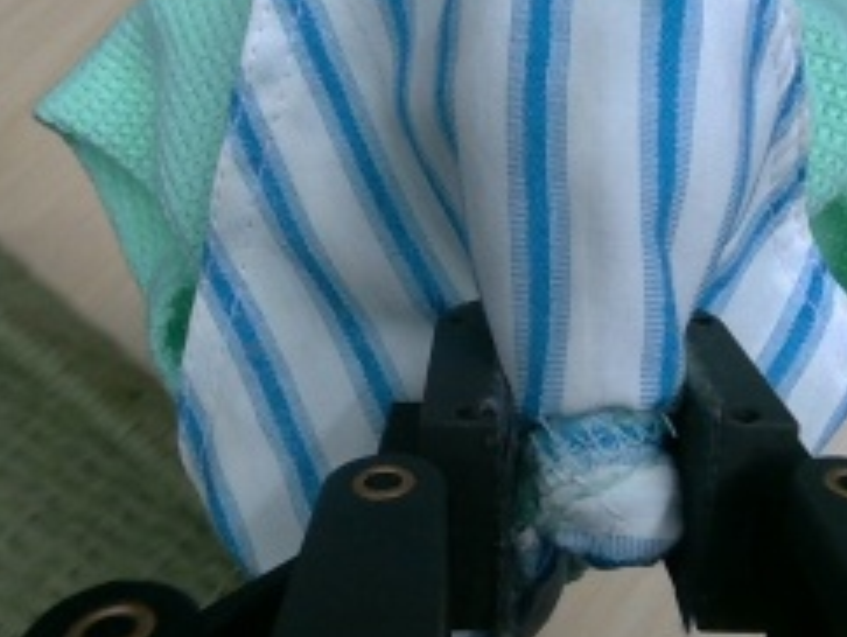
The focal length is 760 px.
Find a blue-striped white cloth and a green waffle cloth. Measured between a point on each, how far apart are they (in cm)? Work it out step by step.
Blue-striped white cloth: pixel (516, 141), depth ≈ 8.2 cm
Green waffle cloth: pixel (138, 103), depth ≈ 13.3 cm
Gap across the image ≈ 6.8 cm
Depth gap = 13.3 − 8.2 = 5.1 cm
Distance = √(gap across the image² + depth gap²) = √(6.8² + 5.1²) = 8.5 cm
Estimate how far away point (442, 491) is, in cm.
7.0
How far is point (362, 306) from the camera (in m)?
0.109
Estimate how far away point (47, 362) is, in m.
0.194
